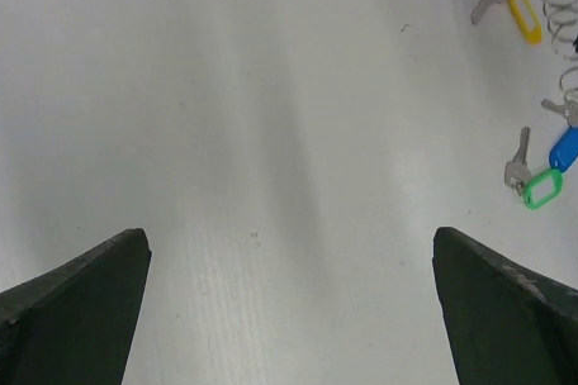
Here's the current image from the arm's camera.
how far forward along the gripper's axis is the yellow tag near (531,29) relative to the finger tips
Report lengths in cm.
Answer:
26.1 centimetres
I want to know the distance between the gripper fingertips and the blue tag near (571,145). Report lengths in cm.
Answer:
34.2 centimetres
How much do the fingers need to go left or right to get in line with the green tag near (543,189)? Report lengths in cm.
Answer:
right 19.6 centimetres
